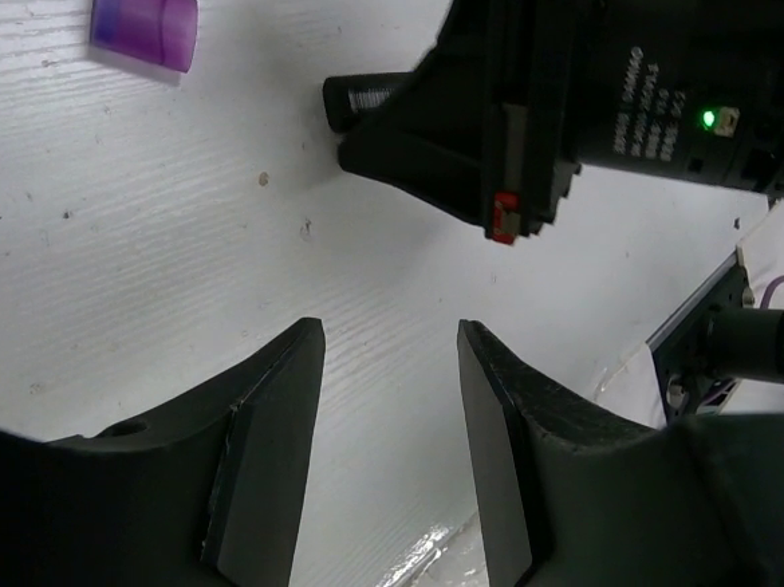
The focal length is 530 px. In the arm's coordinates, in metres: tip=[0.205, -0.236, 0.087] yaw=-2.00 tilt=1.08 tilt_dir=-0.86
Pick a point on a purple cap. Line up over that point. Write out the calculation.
Purple cap: pixel (142, 20)
Where the gripper would land: (269, 319)
Offset right in the picture: about -0.054 m
Offset up in the picture: about 0.101 m
Picture right, in the arm's axes = (cos(yaw), sin(yaw)) = (cos(-2.00), sin(-2.00)) = (-0.416, -0.909)
Picture up, in the arm's axes = (-sin(yaw), cos(yaw)) = (0.909, -0.416)
Move = offset right * picture right + offset up * picture up = -0.054 * (-0.416, -0.909) + 0.101 * (0.909, -0.416) = (0.114, 0.007) m
Target = tip + move = (0.205, -0.236) + (0.114, 0.007) = (0.319, -0.229) m
Length of the move = sqrt(0.114^2 + 0.007^2) = 0.114 m
Already lined up (within 0.02 m)? 0.114 >= 0.02, so no
